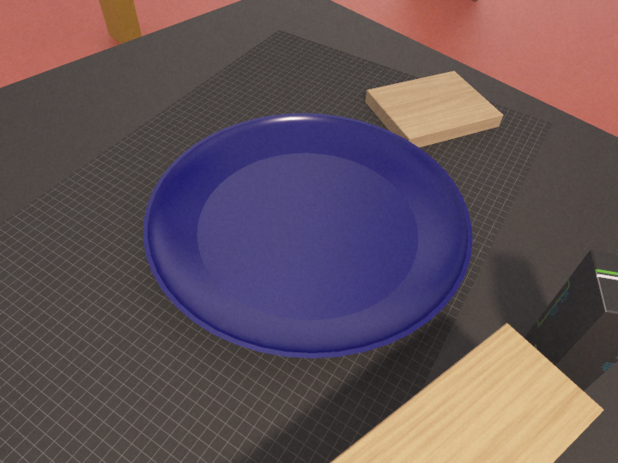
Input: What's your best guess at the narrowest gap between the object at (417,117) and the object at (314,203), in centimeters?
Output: 1.7 centimetres
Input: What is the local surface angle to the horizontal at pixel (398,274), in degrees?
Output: 0°
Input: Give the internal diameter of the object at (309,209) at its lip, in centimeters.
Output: 26.6 centimetres
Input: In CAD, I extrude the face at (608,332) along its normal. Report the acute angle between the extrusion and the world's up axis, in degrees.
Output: 90°
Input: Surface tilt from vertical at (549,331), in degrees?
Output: 0°
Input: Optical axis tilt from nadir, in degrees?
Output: 41°
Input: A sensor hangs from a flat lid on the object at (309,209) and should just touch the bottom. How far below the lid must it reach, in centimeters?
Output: 1.9 centimetres
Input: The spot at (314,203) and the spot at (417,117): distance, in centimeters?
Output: 16.5 centimetres
